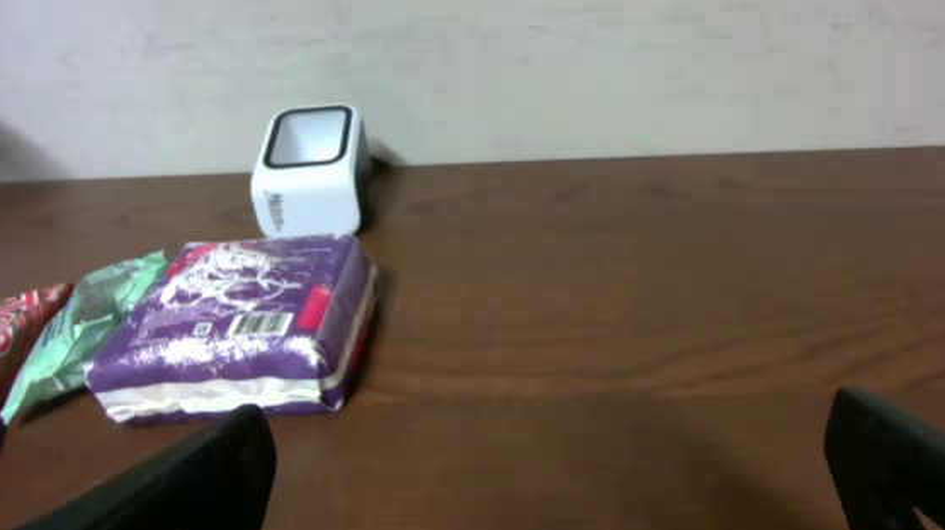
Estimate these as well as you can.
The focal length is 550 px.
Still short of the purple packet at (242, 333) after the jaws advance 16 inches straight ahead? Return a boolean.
false

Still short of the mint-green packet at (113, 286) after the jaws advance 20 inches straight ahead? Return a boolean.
false

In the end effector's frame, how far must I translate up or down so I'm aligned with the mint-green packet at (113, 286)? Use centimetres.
10.5 centimetres down

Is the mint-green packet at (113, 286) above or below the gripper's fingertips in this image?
above

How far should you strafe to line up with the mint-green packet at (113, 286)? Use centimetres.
28.7 centimetres left

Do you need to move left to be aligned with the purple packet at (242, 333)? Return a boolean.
true

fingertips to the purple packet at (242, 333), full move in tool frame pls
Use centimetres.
16.0 centimetres left, 9.4 centimetres down, 17.7 centimetres forward

